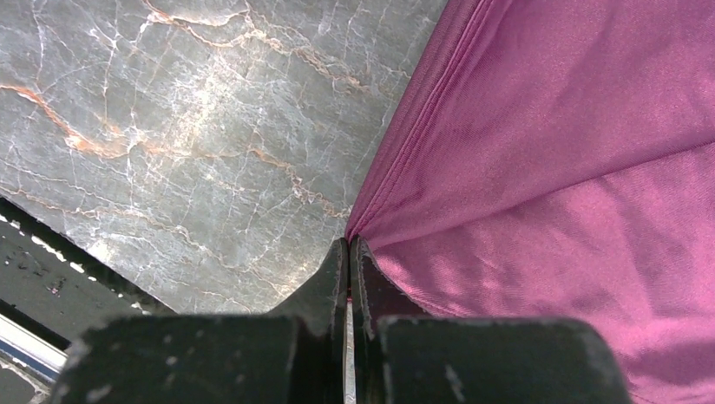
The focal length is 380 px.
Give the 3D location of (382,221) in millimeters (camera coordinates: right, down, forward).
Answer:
(11, 9, 172)

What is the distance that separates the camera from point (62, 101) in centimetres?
16.0

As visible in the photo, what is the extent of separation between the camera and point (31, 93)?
0.158m

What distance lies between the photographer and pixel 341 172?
0.559 feet

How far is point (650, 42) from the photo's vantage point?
0.155 metres

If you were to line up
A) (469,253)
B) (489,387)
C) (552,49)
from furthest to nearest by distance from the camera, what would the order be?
1. (469,253)
2. (552,49)
3. (489,387)

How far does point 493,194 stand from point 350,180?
6.5 centimetres

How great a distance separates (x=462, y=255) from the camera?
0.178 m

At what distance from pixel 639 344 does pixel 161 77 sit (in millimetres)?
263

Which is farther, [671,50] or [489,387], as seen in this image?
[671,50]

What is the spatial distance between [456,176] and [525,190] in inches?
1.27

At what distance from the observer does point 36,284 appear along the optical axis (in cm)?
18.0

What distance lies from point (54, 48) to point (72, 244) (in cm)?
8.8

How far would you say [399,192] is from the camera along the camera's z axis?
0.169 m

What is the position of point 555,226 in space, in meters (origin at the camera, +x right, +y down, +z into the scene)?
(0.092, 0.012, 0.174)

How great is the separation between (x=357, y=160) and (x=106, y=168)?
0.113m

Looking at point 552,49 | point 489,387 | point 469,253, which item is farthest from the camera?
point 469,253

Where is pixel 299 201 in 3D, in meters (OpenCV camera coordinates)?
(-0.027, 0.000, 0.173)

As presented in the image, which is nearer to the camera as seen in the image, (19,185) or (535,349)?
(535,349)

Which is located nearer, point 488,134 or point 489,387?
point 489,387

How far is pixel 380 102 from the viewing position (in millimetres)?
163

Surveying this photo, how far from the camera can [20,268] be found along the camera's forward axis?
0.584 feet
